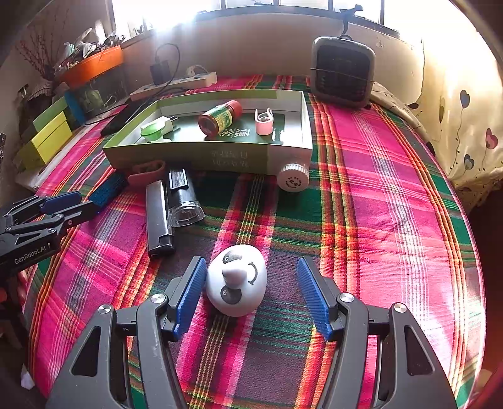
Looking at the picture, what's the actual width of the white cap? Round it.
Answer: Maybe 3 cm.
